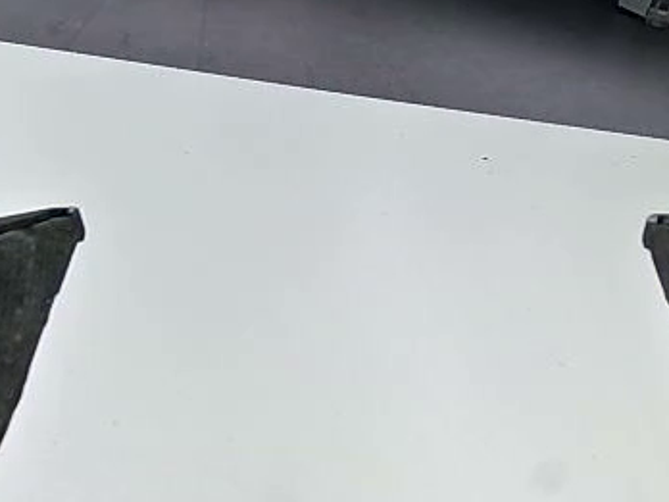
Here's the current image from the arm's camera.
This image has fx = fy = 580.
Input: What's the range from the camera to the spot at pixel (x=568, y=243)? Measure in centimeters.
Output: I'd estimate 29.4 cm.
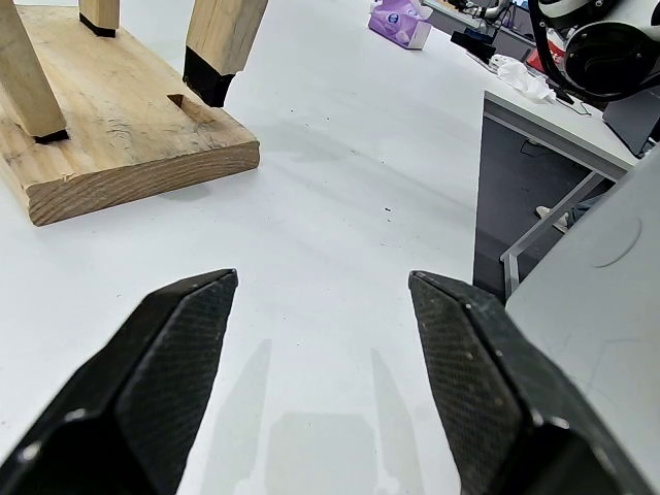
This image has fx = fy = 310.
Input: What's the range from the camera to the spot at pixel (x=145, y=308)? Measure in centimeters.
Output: I'd estimate 6.7 cm.
